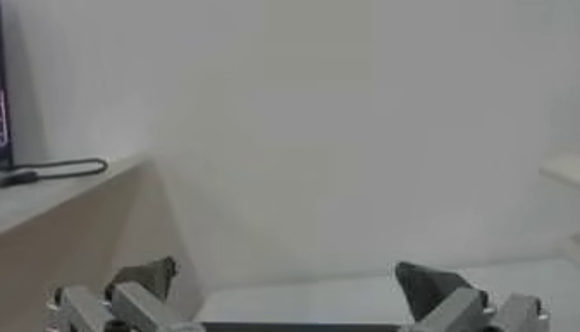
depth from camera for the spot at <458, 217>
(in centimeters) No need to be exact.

72 cm

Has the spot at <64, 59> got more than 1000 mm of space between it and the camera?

no

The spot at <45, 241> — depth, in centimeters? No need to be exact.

82 cm

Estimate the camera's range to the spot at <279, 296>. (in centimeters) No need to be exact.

73 cm

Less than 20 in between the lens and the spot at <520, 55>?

no

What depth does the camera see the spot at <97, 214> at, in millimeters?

799 mm

